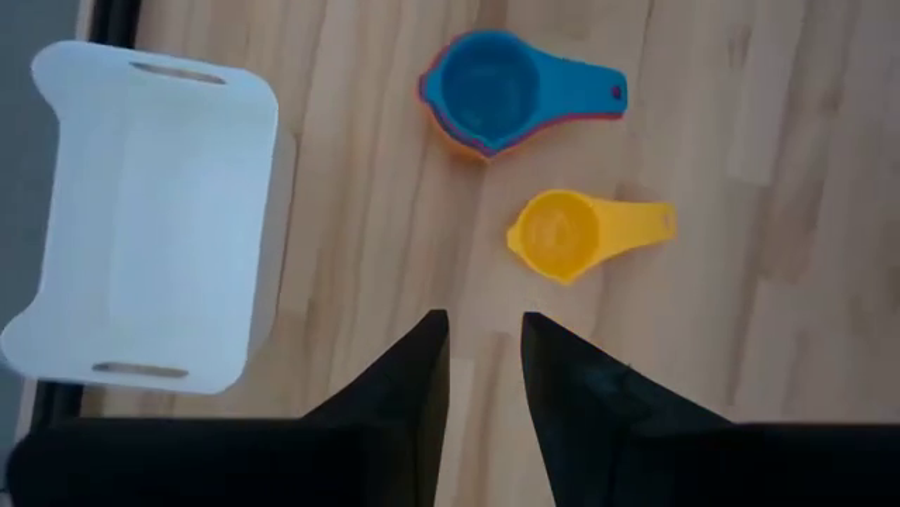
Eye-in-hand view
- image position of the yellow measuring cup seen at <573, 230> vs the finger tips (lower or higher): higher
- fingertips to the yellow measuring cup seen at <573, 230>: 263 millimeters
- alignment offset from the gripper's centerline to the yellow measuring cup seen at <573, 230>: right 83 millimeters; down 46 millimeters
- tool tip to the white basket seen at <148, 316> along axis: 204 millimeters
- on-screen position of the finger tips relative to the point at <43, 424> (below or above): above
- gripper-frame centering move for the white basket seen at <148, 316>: left 238 millimeters; down 101 millimeters
